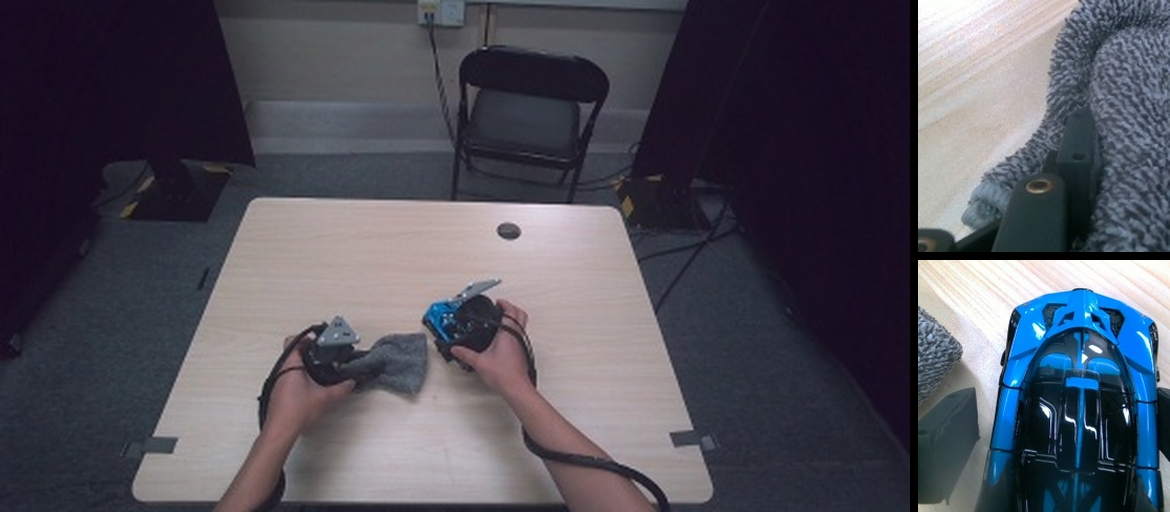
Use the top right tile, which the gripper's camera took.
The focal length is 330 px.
Point (969, 224) lies at roughly 4 inches from the camera.
Between point (1160, 180) and point (959, 48), the one lying at greater depth is point (959, 48).
Point (1119, 135) appears at a camera distance of 3 inches.
Measured point to point, point (1119, 135) and point (1152, 51) are 1 inch apart.
Point (1152, 51) has a depth from the camera of 4 inches.
The z-distance from the camera to point (1008, 185) is 4 inches.
The camera is separated from point (1113, 129) by 3 inches.
